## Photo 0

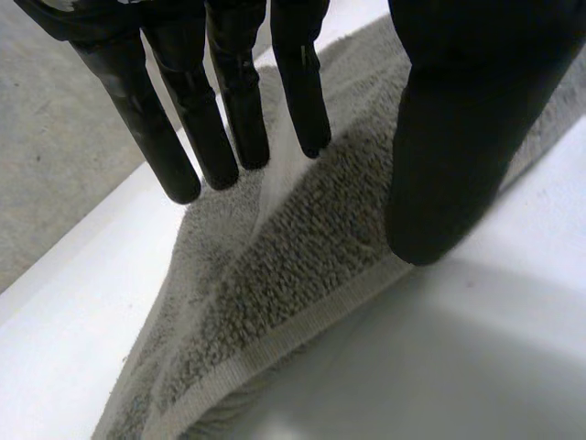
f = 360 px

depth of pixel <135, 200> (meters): 0.46
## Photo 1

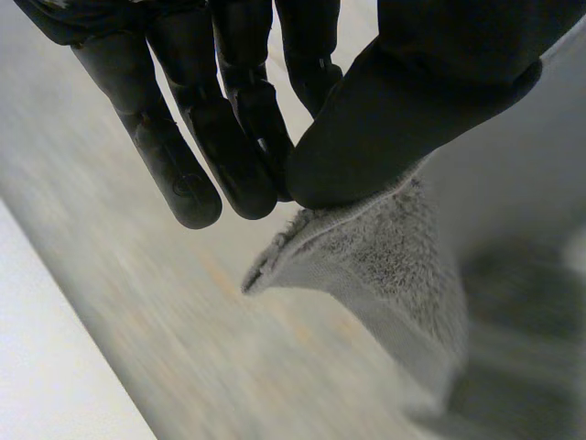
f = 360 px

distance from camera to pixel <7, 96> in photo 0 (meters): 0.47
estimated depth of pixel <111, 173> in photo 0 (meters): 0.56
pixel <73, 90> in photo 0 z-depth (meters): 0.51
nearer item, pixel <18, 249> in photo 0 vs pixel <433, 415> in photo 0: pixel <433, 415> in photo 0
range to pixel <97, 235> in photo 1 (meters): 0.59
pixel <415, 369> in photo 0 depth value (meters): 0.16
